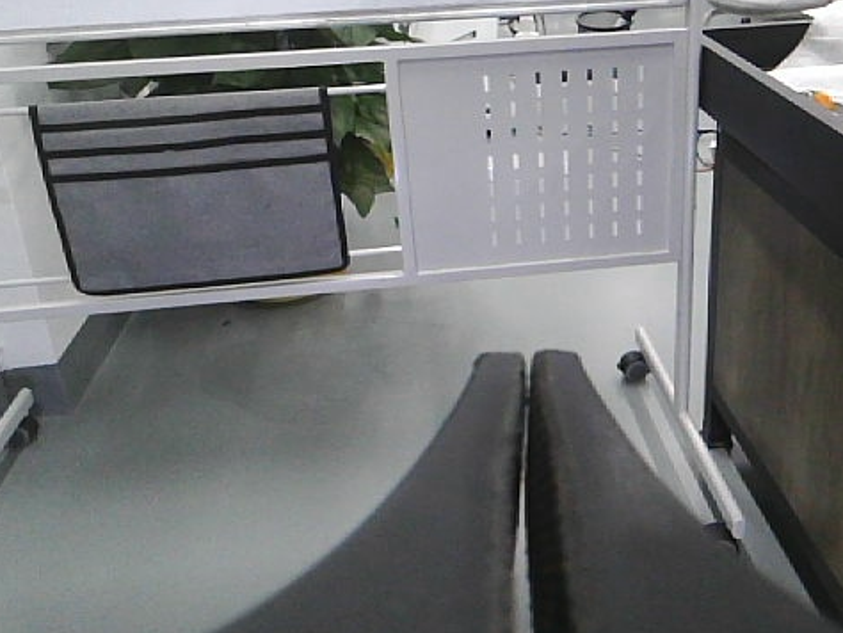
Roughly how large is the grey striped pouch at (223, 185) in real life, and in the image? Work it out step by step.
Physical size ≈ 40.4 cm
Opposite edges: (49, 202), (336, 175)
Size in the image = √((336 − 49)² + (202 − 175)²) = 288 px
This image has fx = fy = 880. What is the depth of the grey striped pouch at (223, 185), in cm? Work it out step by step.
Distance = focal length × physical size ÷ size in the image = 880 × 40.4 ÷ 288 = 123.4 cm
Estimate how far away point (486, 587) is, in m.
0.07
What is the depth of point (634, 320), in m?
2.07
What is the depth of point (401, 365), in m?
1.93
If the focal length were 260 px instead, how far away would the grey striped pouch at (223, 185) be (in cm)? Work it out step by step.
Distance = focal length × physical size ÷ size in the image = 260 × 40.4 ÷ 288 = 36.5 cm
